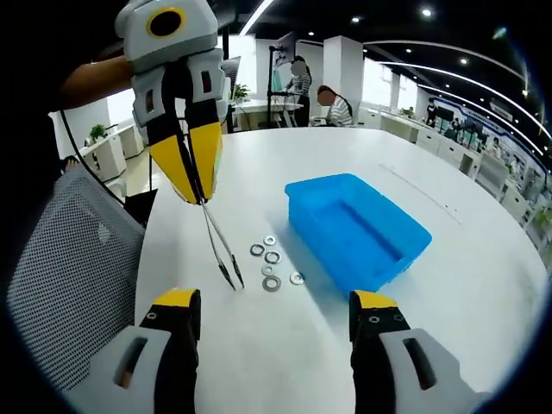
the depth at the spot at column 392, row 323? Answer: ~3.3 inches
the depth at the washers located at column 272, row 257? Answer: ~8.1 inches
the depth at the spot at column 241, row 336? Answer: ~5.2 inches
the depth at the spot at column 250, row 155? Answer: ~18.6 inches
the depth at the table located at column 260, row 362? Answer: ~4.4 inches
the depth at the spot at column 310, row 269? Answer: ~7.6 inches
